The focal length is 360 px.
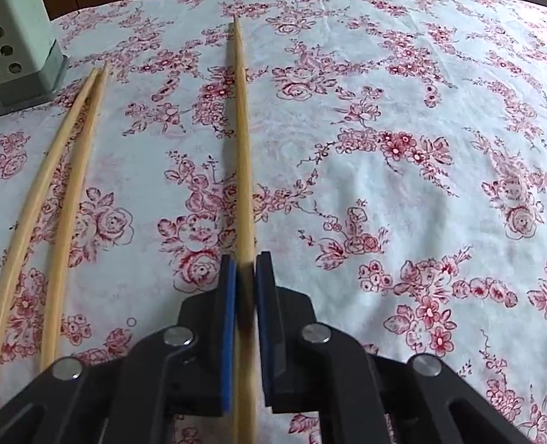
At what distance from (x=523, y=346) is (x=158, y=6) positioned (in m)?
0.34

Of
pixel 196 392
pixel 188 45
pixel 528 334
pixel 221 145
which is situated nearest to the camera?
pixel 196 392

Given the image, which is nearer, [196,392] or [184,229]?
[196,392]

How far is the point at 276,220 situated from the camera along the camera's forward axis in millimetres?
142

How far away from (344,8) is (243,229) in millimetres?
227

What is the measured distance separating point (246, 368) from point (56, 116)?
0.17 m

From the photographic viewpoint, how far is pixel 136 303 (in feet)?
0.40

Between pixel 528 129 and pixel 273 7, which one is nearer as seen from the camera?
pixel 528 129

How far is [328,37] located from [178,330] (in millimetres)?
221

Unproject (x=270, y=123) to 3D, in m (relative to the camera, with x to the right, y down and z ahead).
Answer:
(-0.001, -0.049, 0.174)

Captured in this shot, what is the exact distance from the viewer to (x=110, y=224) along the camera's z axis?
139 millimetres

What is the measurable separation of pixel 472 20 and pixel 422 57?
12.6 cm

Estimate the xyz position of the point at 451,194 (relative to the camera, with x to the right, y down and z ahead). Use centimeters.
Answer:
(8.1, -1.0, 14.8)

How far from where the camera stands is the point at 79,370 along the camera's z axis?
2.58 inches

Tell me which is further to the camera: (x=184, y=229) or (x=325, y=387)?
(x=184, y=229)

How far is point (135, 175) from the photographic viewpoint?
6.07 inches

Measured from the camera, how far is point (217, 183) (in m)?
0.15

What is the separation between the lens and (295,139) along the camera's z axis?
0.17 meters

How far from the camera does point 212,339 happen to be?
84 millimetres

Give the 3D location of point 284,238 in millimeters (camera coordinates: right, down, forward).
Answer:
(4, 6, 138)

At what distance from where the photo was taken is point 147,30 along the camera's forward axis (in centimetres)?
23.4

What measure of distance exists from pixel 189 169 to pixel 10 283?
0.10 m

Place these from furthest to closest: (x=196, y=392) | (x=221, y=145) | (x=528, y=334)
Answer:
(x=221, y=145), (x=528, y=334), (x=196, y=392)
